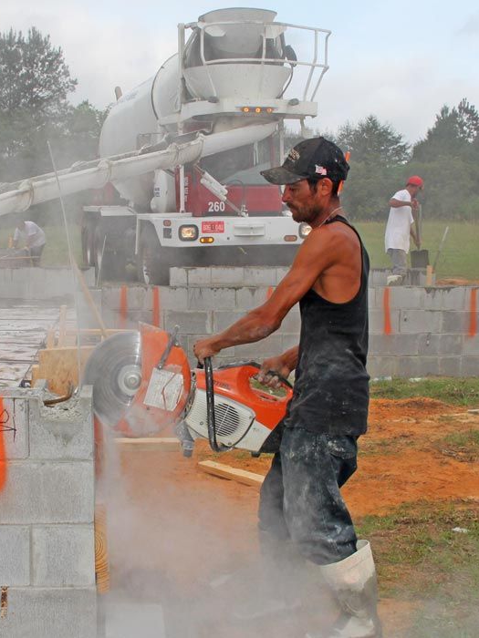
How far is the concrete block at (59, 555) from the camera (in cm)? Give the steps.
Edges: (31, 556), (95, 556)
Actual span ≈ 25.2 cm
Apparent span = 95 - 31 = 64 px
Focal length ≈ 870 px
Distance from the camera = focal length * actual span / apparent span = 870 * 25.2 / 64 = 342.6 cm
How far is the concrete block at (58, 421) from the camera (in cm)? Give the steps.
Edges: (84, 387), (83, 460)
Actual span ≈ 28.6 cm
Apparent span = sqrt((84 - 83)^2 + (460 - 387)^2) = 73 px
Distance from the camera = focal length * actual span / apparent span = 870 * 28.6 / 73 = 340.8 cm
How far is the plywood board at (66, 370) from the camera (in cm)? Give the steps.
Edges: (32, 383), (92, 347)
Actual span ≈ 31.9 cm
Apparent span = sqrt((92 - 32)^2 + (383 - 347)^2) = 70 px
Distance from the camera = focal length * actual span / apparent span = 870 * 31.9 / 70 = 396.5 cm
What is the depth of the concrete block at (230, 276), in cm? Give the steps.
Edges: (214, 276), (246, 276)
Actual span ≈ 35.6 cm
Apparent span = 246 - 214 = 32 px
Distance from the camera = focal length * actual span / apparent span = 870 * 35.6 / 32 = 967.9 cm
